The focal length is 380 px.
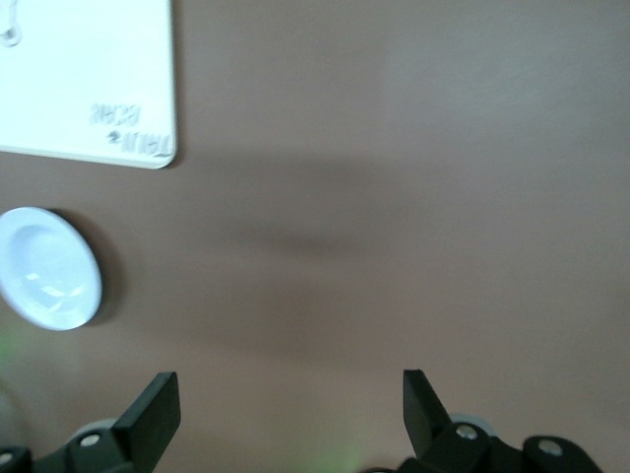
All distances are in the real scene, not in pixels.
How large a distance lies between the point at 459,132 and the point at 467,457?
16.46 inches

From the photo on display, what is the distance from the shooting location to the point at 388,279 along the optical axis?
0.52 metres

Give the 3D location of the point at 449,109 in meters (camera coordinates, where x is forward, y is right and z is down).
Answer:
(0.445, 0.155, -0.150)

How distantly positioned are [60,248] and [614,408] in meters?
0.86

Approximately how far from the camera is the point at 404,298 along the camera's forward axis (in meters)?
0.53

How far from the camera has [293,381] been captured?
2.006 ft

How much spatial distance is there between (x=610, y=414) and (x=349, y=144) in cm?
49.2

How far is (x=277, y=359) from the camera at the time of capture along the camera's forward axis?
607 mm

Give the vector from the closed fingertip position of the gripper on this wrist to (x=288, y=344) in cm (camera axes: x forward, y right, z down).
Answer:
(42.9, -3.4, 10.6)

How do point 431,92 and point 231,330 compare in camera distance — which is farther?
point 231,330

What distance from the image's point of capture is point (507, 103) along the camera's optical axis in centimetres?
42.8

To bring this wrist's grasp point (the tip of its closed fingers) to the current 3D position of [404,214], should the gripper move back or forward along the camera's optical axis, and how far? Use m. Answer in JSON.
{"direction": "forward", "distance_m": 0.329}

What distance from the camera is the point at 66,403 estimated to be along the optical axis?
2.538 feet

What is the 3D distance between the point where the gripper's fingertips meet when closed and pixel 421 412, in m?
0.06

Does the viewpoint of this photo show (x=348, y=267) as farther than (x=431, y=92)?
Yes

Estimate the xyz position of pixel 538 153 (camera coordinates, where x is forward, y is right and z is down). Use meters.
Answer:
(0.434, 0.254, -0.097)

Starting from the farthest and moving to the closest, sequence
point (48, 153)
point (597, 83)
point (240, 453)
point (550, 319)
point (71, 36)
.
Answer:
point (240, 453) → point (48, 153) → point (71, 36) → point (550, 319) → point (597, 83)

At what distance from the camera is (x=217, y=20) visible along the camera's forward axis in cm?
48.1

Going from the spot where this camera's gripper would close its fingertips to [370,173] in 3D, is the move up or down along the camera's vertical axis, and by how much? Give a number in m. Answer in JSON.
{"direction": "up", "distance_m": 0.142}

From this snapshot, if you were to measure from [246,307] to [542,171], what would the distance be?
444 millimetres

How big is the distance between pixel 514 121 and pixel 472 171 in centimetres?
7.0

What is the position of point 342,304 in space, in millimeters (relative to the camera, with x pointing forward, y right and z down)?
(551, 36, 95)

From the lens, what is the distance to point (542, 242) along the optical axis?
460 millimetres

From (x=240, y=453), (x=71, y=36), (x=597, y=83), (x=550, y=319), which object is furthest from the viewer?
(x=240, y=453)

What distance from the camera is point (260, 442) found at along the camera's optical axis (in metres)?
0.67

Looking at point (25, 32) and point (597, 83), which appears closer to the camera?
point (597, 83)

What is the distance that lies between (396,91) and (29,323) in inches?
31.03
